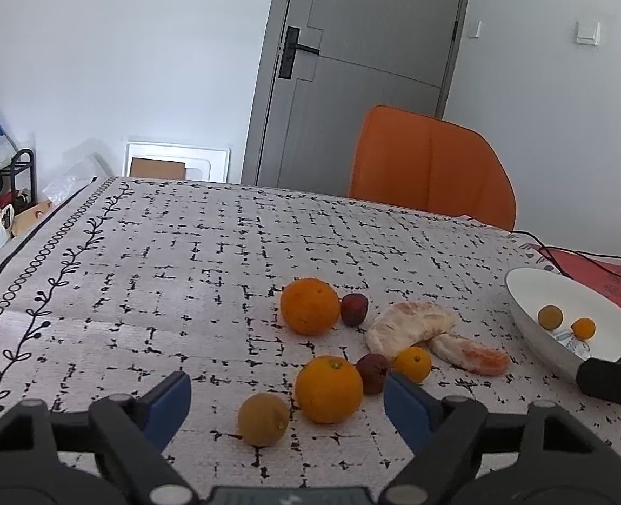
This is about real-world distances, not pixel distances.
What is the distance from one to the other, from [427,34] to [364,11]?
1.040ft

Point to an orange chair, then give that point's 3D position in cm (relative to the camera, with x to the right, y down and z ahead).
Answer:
(429, 171), at (28.6, -19.8, 93.2)

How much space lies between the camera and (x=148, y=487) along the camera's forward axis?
0.056 m

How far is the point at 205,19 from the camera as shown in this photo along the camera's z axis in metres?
1.452

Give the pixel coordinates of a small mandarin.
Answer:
[413,364]

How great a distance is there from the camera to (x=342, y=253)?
420 millimetres

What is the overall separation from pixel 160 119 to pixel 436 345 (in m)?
1.636

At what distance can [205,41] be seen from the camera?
58.80 inches

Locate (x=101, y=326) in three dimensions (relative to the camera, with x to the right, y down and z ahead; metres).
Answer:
(-0.139, 0.048, 0.240)

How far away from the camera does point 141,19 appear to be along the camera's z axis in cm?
139.2

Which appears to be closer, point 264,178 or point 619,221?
point 619,221

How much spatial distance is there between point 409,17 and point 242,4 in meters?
0.740

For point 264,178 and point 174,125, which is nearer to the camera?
point 174,125

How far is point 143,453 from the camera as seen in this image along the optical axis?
0.218 ft

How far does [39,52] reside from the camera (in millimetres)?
1327

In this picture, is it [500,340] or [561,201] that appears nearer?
[500,340]

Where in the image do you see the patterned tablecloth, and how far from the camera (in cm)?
(186, 268), 32.9 cm

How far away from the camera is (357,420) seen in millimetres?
219

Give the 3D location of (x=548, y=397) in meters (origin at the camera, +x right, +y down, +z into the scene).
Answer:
(0.192, 0.110, 0.267)

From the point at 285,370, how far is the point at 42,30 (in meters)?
1.883

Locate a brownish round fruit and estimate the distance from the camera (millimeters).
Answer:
(264,419), 184 millimeters
